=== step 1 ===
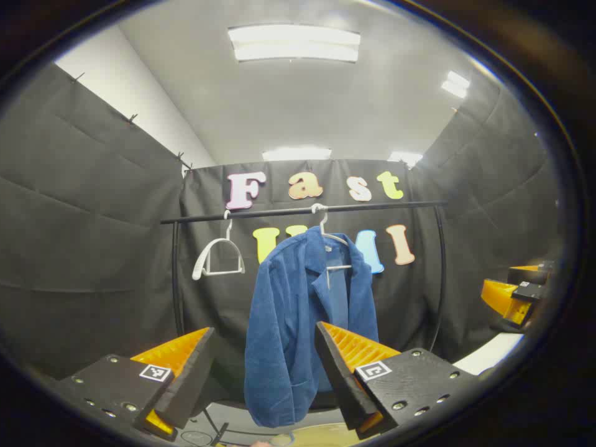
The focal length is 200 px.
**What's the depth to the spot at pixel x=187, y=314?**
27.2 inches.

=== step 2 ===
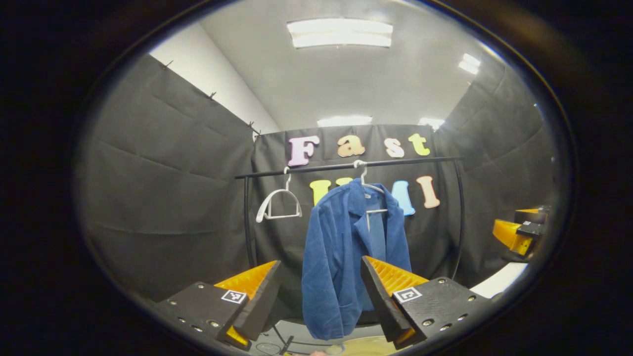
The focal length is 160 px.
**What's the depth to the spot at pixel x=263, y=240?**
28.4 inches.

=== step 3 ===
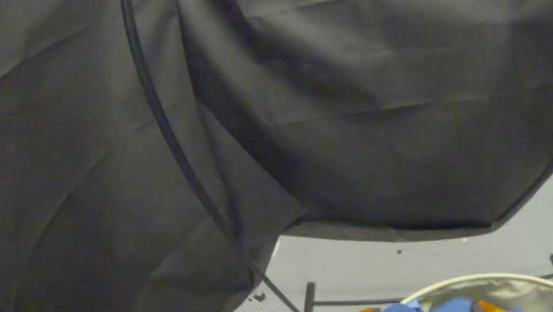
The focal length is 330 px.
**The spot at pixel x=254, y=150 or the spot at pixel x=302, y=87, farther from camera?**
The spot at pixel x=254, y=150.

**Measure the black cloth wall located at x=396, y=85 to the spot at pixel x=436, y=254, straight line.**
27.8 inches.

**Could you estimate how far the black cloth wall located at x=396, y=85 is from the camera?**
32.2 inches.

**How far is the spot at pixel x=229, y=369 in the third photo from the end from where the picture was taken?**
24.5 inches.

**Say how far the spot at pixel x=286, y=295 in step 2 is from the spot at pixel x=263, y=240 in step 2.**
16.6 inches.

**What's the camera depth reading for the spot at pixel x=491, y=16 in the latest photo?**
25.0 inches.

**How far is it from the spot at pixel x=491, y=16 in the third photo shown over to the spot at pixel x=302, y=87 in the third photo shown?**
22.8 inches.

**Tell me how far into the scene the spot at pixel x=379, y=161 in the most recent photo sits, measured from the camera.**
38.3 inches.

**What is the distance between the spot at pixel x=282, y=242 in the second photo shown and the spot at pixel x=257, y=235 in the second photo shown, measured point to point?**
5.3 inches.

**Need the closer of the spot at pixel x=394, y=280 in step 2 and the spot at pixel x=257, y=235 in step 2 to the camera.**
The spot at pixel x=394, y=280 in step 2.

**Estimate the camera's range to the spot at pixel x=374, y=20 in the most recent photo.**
29.3 inches.

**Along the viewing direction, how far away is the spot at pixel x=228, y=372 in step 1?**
24.1 inches.

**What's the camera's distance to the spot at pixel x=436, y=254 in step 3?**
39.7 inches.

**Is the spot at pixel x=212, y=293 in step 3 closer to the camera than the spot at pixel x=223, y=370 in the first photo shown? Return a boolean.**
False

